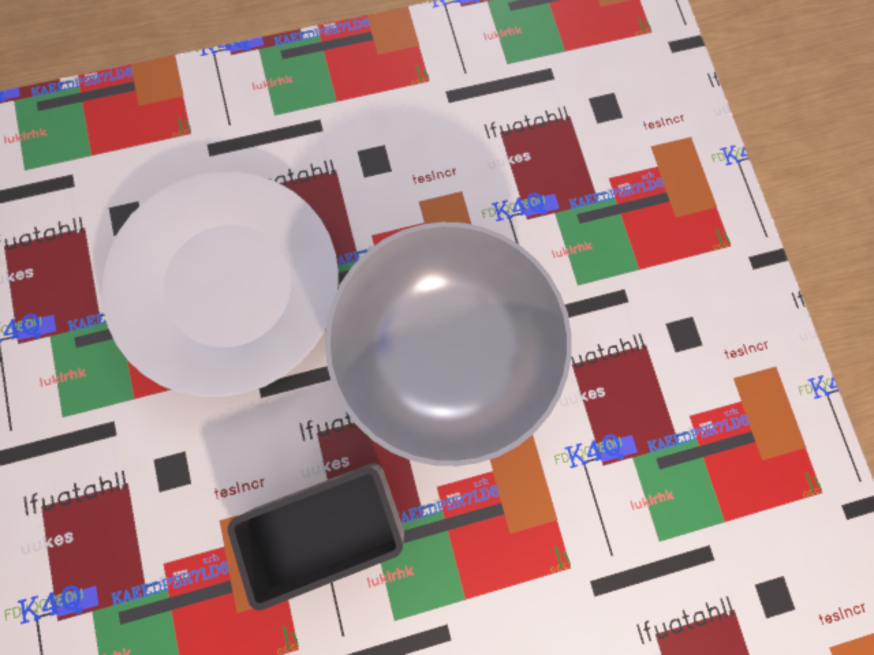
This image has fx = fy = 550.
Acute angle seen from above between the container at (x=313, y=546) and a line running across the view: 20°
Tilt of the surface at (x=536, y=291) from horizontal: 70°
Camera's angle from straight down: 10°
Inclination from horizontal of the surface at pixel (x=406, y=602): 0°
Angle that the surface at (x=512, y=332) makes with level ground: 40°
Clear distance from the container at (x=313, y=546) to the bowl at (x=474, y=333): 1.8 cm
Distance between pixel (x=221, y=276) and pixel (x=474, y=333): 17.5 cm
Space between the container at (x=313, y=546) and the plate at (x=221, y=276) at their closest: 6.9 cm
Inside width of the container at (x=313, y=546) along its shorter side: 4.5 cm
